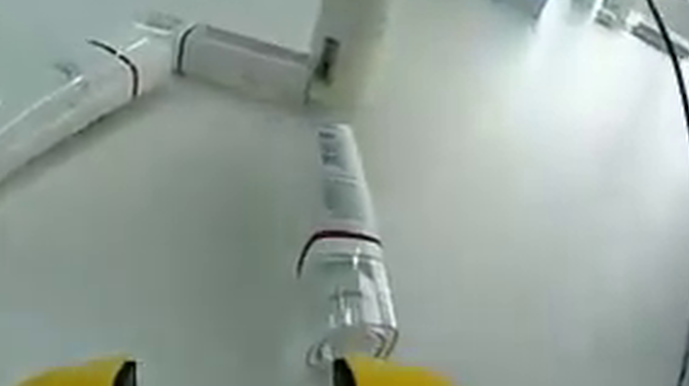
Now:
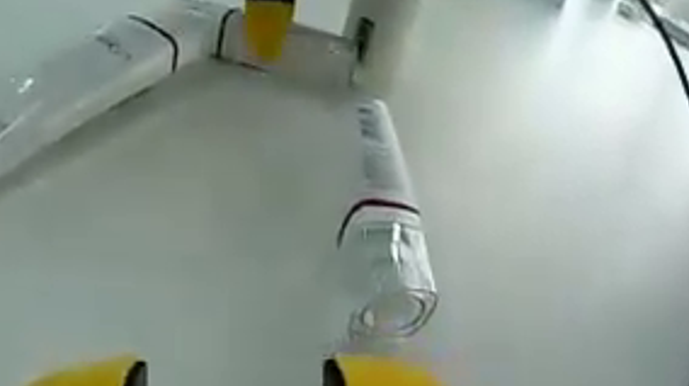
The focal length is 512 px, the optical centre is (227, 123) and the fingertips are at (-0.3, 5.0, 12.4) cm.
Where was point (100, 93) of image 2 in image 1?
[61, 120]
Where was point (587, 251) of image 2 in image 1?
[566, 265]
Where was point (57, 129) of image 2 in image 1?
[18, 157]
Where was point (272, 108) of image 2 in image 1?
[238, 127]
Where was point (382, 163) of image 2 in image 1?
[344, 191]
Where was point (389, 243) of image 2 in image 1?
[348, 276]
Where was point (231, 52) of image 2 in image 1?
[194, 70]
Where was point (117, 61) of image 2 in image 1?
[76, 89]
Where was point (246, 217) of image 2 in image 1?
[206, 245]
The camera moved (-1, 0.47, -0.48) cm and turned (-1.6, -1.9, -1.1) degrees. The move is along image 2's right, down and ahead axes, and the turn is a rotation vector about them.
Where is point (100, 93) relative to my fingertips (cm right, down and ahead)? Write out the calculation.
Match in image 1: (61, 120)
Lens distortion: too large to triangulate
Depth ≈ 23.6 cm
Right of the camera = (x − centre x) × depth / focal length = (100 − 227) × 23.6 / 512 = -5.9 cm
Down from the camera = (y − centre y) × depth / focal length = (93 − 123) × 23.6 / 512 = -1.4 cm
From the fingertips = (right, down, depth) − fingertips = (-5.9, -1.4, 23.6) − (-0.3, 5.0, 12.4) = (-5.6, -6.4, 11.2) cm
Is that point where the fingertips would close? no
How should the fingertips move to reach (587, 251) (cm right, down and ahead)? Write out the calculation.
Match in image 1: (566, 265)
Lens distortion: too large to triangulate
Depth ≈ 21.0 cm
Right of the camera ≈ 18.6 cm
Down from the camera ≈ 6.6 cm
From the fingertips = (right, down, depth) − fingertips = (18.6, 6.6, 21.0) − (-0.3, 5.0, 12.4) = (18.9, 1.6, 8.6) cm
Is that point where the fingertips would close? no
